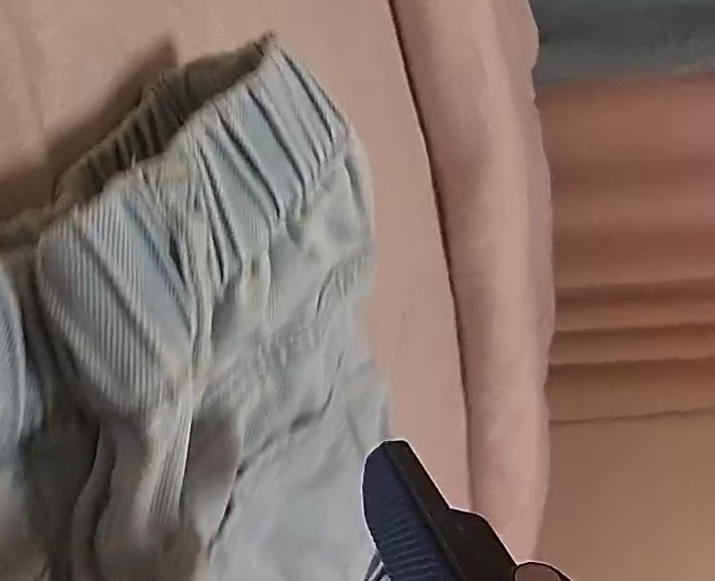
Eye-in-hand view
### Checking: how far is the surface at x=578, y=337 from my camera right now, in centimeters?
148.7 centimeters

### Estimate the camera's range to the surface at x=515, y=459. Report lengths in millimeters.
668 millimeters

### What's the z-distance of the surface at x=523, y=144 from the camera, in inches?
19.6 inches

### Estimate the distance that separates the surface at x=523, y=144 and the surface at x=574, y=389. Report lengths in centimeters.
121.5 centimeters

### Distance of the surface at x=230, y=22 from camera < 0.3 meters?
yes

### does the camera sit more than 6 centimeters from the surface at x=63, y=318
yes

